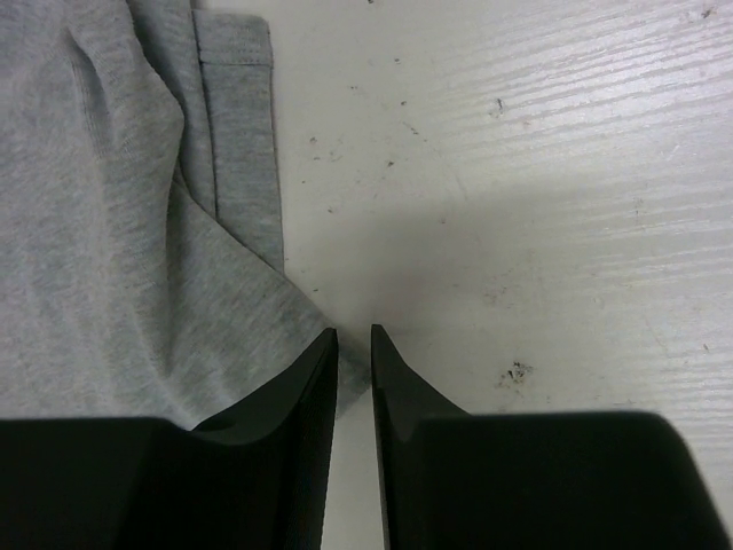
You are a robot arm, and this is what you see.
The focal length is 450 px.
- Give me the range from the camera to the spot at [664, 361]. Roughly is fine.
- The spot at [664, 361] lies at roughly 12 cm from the camera.
- How far off is the spot at [117, 382] from whoever took this picture? Roughly is fine.
- The spot at [117, 382] sits 19 cm from the camera.
- Which of the two, the spot at [614, 68] or the spot at [548, 448], is further from the camera?
- Of the spot at [614, 68] and the spot at [548, 448], the more distant from the viewpoint is the spot at [614, 68].
- depth from camera for the spot at [572, 375]
Roughly is fine.
- The spot at [572, 375] is at a depth of 13 cm.
- Tell me if the spot at [448, 146] is beyond 20 cm from the camera. Write 1 for yes and 0 for no.
- 0
